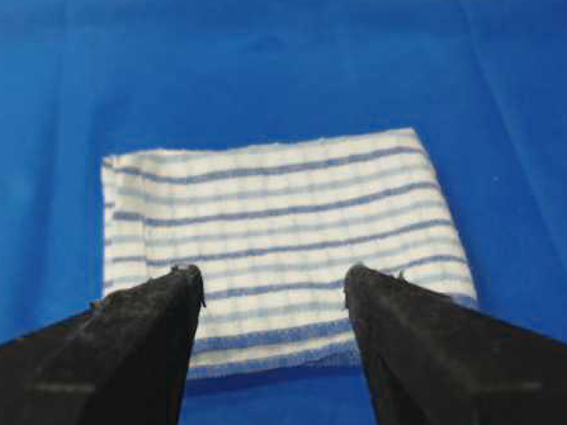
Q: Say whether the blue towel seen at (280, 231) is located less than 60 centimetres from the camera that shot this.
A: Yes
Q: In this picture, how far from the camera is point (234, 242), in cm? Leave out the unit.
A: 43.2
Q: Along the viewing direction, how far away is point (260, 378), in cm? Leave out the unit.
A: 38.3
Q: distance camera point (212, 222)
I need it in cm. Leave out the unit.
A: 44.2
